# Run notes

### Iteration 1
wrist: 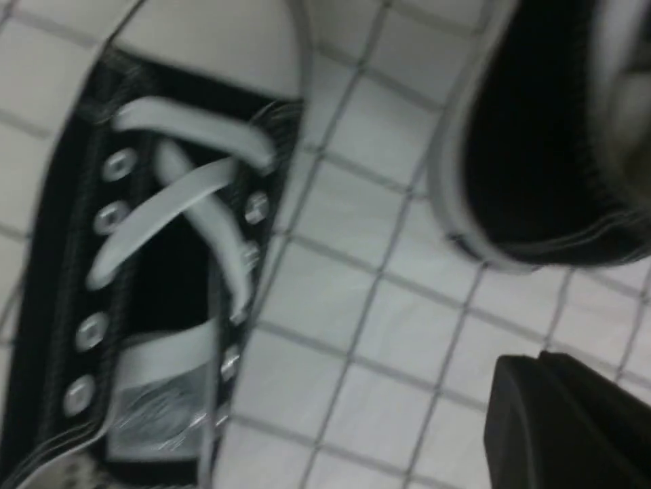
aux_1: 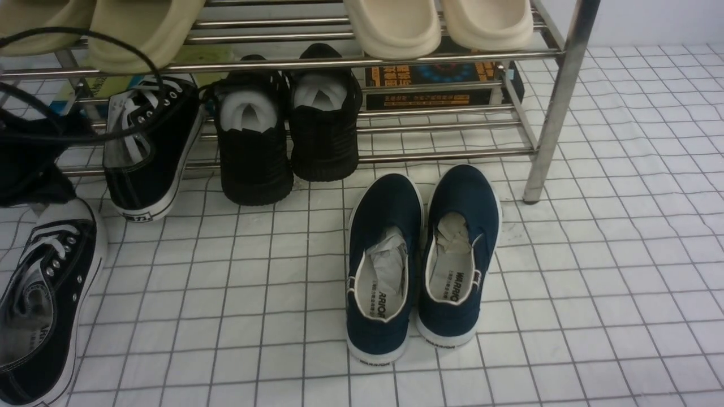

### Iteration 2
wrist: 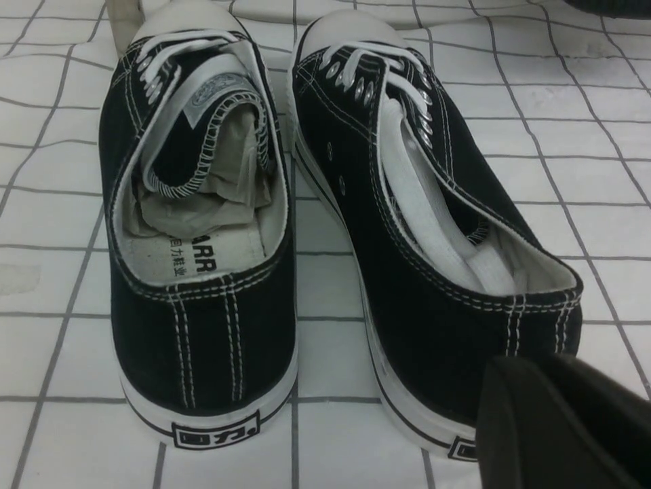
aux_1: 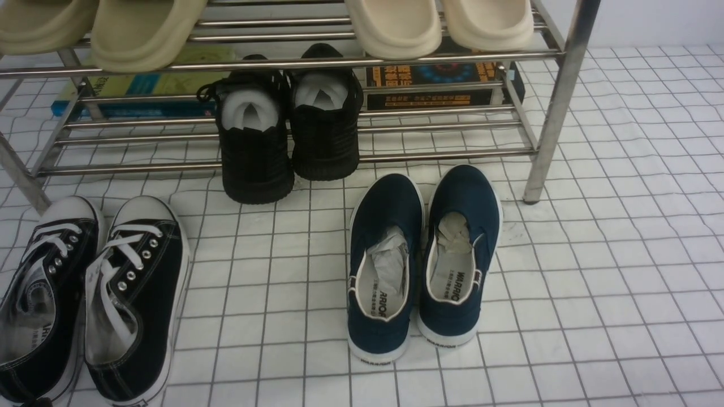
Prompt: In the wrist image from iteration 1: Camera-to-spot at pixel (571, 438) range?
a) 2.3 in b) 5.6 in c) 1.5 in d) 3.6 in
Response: d) 3.6 in

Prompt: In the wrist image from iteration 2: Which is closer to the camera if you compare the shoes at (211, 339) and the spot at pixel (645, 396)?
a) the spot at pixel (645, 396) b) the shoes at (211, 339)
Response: b) the shoes at (211, 339)

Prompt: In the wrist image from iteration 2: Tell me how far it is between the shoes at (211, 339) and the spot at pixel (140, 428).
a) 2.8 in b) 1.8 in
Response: a) 2.8 in

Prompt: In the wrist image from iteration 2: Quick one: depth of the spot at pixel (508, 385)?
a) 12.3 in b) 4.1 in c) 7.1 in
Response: b) 4.1 in

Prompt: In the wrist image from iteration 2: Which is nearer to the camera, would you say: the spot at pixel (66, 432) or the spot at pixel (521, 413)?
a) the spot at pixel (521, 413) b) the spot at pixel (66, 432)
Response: a) the spot at pixel (521, 413)

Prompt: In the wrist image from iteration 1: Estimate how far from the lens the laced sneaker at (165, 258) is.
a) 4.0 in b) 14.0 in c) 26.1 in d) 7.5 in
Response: d) 7.5 in

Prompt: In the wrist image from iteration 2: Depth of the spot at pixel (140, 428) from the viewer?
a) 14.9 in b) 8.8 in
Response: b) 8.8 in

